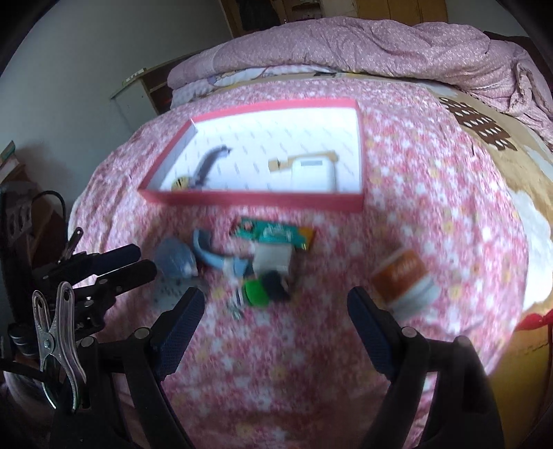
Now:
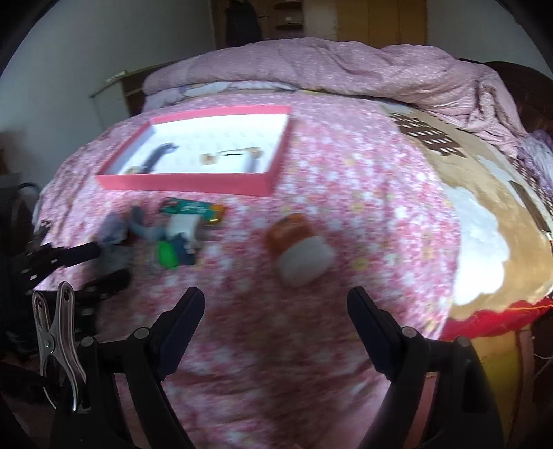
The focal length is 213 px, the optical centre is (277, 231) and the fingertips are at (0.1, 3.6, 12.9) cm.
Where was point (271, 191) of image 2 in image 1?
[362, 208]
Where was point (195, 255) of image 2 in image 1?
[290, 290]
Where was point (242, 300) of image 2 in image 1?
[346, 338]
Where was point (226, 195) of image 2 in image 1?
[308, 212]
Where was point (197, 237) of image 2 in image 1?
[292, 271]
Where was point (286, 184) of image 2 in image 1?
[374, 198]
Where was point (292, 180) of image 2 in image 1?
[379, 192]
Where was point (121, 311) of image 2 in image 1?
[203, 354]
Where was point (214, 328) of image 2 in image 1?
[316, 368]
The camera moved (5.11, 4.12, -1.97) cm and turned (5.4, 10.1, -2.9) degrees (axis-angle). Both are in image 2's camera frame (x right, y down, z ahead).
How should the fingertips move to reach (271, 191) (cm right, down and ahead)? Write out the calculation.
Same point in image 1: (362, 208)
Lens distortion: too large to triangulate
Estimated depth ≈ 21.7 cm
Right of the camera = (x - centre x) * depth / focal length = (271 - 277) * 21.7 / 213 = -0.6 cm
Down from the camera = (y - centre y) * depth / focal length = (191 - 231) * 21.7 / 213 = -4.1 cm
Offset = (right, down, depth) - fingertips = (-0.6, -4.1, 21.7) - (0.1, 3.6, 12.9) = (-0.7, -7.7, 8.8) cm
Between the fingers? no
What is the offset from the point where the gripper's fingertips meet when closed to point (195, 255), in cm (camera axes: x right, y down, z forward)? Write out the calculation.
Same point in image 1: (290, 290)
Lens distortion: small
Without the rotation = (290, 290) rotated by (-5.4, -10.1, 2.9) degrees = (248, 312)
Disparity in y = 312 - 255 = 57 px
Pixels from centre = 312 - 231 = 81 px
Depth = (focal length * move down - pixels from centre * move ahead) / disparity = (213 * 4.12 - 81 * (-1.97)) / 57 = (877.56 - (-159.57)) / 57 = 1037.13 / 57 = 18.2 cm
Right of the camera ≈ -7.4 cm
Down from the camera ≈ 2.1 cm
Offset = (right, down, depth) - fingertips = (-7.4, 2.1, 18.2) - (0.1, 3.6, 12.9) = (-7.5, -1.5, 5.3) cm
Between the fingers? no
